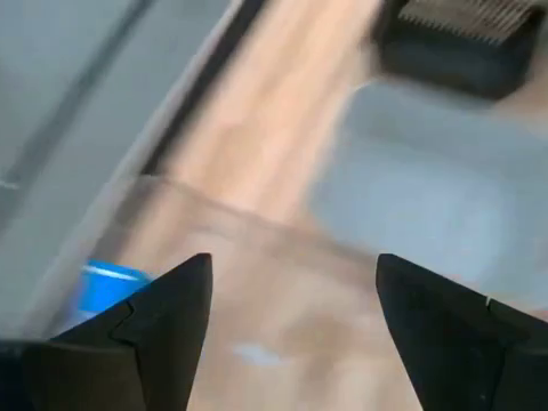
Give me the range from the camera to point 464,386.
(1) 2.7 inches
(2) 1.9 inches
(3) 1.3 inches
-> (1) 2.7 inches
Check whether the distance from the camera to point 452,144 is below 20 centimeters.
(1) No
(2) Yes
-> (1) No
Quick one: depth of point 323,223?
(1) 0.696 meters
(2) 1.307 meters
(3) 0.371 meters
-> (3) 0.371 meters
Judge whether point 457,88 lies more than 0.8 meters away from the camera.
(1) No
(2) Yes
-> (1) No
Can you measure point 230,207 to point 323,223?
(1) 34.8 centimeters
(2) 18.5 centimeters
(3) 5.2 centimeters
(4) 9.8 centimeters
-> (4) 9.8 centimeters
